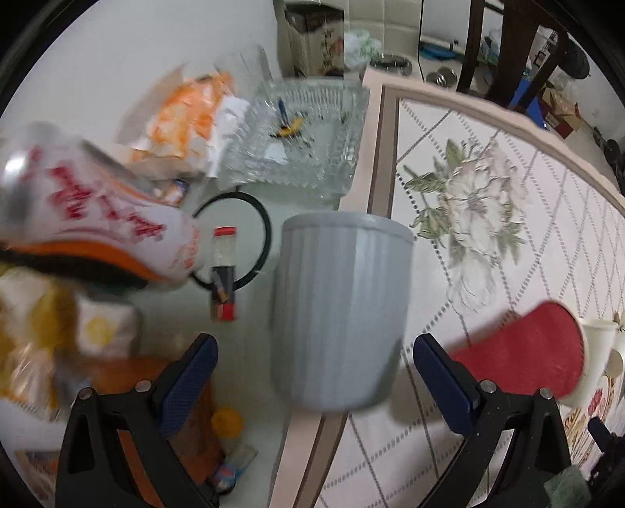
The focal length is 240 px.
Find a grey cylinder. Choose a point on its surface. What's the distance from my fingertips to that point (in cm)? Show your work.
Where the fingertips would meet: pixel (314, 327), depth: about 13.1 cm
Grey cylinder: pixel (341, 290), depth: about 11.5 cm
Forward = object depth - fingertip depth = 11.5 - 13.1 = -1.6 cm
Right of the fingertips: about 1.3 cm
Down from the fingertips: about -2.3 cm
Total distance = sqrt(forward^2 + right^2 + down^2) = sqrt((-1.6)^2 + 1.3^2 + (-2.3)^2) = 3.1 cm
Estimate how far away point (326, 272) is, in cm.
11.6
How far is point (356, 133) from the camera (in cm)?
20.5
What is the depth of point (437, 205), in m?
0.189
